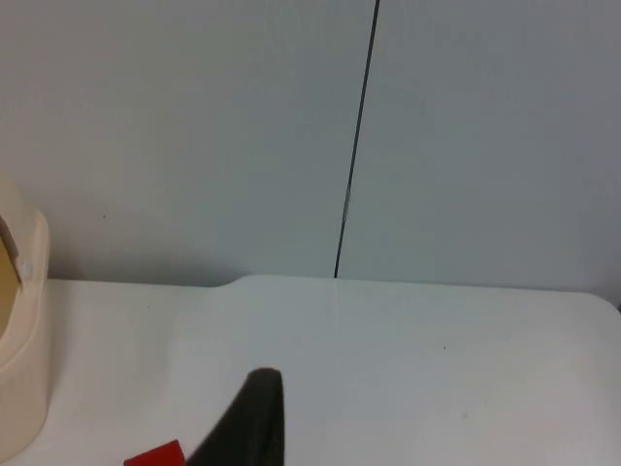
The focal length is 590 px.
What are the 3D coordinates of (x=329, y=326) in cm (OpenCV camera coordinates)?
(2.4, 9.4, 72.3)

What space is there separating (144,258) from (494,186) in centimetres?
44.0

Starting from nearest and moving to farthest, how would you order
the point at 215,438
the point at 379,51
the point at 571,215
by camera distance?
the point at 215,438, the point at 379,51, the point at 571,215

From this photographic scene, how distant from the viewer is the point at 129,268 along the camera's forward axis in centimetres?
77.3

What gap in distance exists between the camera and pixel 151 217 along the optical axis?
712 millimetres

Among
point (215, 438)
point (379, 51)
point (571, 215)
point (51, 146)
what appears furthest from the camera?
point (571, 215)

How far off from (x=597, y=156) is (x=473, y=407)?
30.8 cm

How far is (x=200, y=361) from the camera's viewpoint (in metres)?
0.662

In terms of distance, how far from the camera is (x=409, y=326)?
2.412ft

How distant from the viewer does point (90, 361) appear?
2.131ft

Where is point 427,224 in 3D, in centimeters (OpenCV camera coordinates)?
(14.5, -3.1, 72.6)

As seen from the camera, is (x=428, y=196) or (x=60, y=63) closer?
(x=60, y=63)

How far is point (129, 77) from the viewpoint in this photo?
1.909 ft

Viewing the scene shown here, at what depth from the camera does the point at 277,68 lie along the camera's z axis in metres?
0.576

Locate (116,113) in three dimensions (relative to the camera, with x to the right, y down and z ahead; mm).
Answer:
(-197, -141, 610)

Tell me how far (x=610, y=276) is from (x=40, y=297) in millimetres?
696

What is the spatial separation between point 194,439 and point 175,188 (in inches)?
10.91

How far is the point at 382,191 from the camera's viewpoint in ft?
2.253

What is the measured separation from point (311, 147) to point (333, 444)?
31.1cm

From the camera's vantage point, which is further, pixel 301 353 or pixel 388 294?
pixel 388 294

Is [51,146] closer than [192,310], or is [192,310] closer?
[51,146]

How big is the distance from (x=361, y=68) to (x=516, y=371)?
1.276 feet

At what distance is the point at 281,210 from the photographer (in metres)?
0.705
